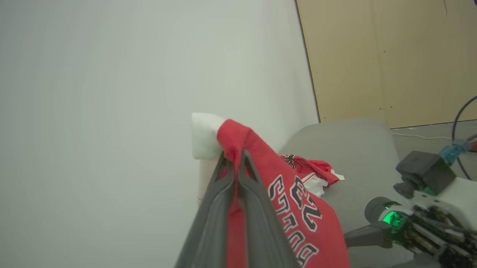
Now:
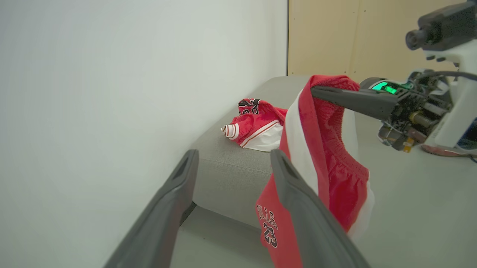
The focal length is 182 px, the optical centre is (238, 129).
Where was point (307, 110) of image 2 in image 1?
moved
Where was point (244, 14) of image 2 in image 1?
[269, 79]
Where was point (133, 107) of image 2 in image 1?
[189, 173]
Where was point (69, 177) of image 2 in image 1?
[143, 237]
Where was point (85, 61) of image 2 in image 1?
[156, 144]
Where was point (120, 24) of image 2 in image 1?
[179, 113]
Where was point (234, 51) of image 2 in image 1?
[265, 111]
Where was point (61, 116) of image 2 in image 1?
[140, 187]
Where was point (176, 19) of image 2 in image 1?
[217, 99]
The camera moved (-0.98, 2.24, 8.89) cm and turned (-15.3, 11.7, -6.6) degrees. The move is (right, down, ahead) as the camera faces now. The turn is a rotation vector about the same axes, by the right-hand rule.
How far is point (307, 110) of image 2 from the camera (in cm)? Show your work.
Match in image 1: it moved, so can't triangulate
Estimated depth ≈ 18.9 cm
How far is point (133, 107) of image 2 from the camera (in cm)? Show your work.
Match in image 1: (189, 173)
Lens distortion: small
With the camera's turn undone = (189, 173) rotated by (15.3, -11.7, 6.6) degrees = (146, 117)
Disparity in x = 146 − 133 = 13 px
Pixels from centre = 146 − 238 = -92 px
Depth = (focal length × move right − pixels from centre × move ahead) ÷ disparity = (182 × (-0.98) − (-92) × 8.89) ÷ 13 = (-178.36 − (-817.88)) ÷ 13 = 639.52 ÷ 13 = 49.2 cm
